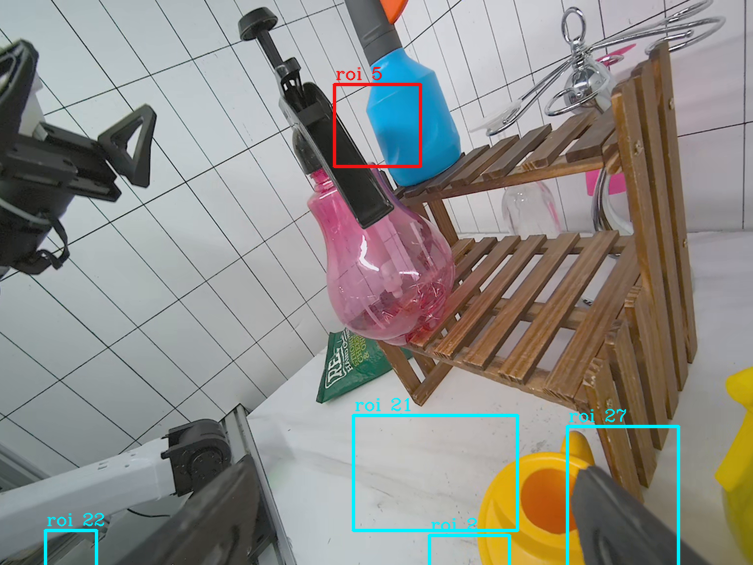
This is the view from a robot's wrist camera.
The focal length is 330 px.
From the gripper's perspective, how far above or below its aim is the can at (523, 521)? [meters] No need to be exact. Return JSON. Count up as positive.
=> {"up_m": -0.13}
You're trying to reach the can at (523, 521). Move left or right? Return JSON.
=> {"result": "right"}
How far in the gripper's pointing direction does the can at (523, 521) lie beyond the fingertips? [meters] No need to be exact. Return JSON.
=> {"result_m": 0.07}
